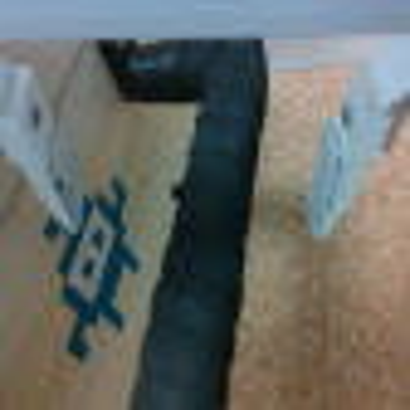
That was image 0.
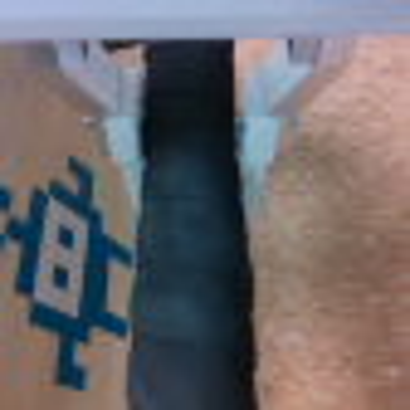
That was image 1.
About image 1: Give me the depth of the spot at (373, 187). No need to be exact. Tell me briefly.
28 cm or so.
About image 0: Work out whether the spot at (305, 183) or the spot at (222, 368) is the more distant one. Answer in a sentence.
It would be the spot at (305, 183).
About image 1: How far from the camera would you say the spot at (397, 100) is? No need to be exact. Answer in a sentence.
Its depth is about 30 cm.
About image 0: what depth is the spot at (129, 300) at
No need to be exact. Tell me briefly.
Approximately 27 cm.
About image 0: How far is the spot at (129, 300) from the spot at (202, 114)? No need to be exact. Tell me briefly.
Close to 11 cm.
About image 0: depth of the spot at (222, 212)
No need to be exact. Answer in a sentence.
Its depth is about 19 cm.
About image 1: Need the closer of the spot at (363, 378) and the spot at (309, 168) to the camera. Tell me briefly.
Closer: the spot at (363, 378)
